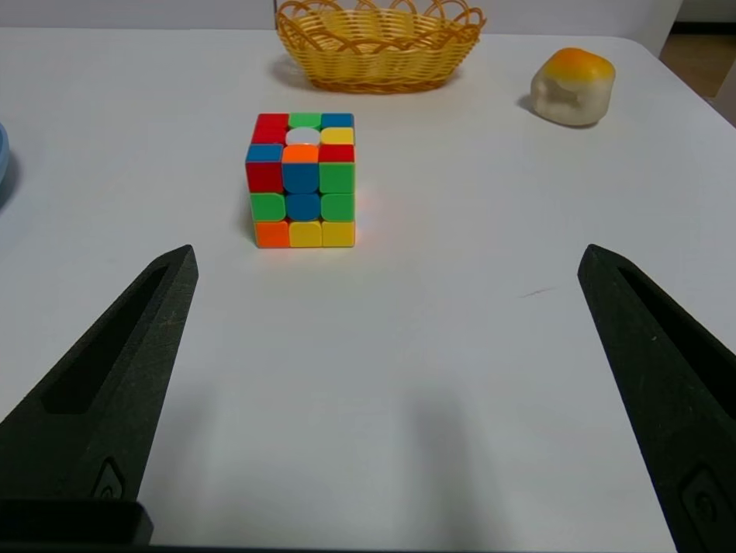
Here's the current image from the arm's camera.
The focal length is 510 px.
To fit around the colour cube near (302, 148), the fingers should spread 56 mm.
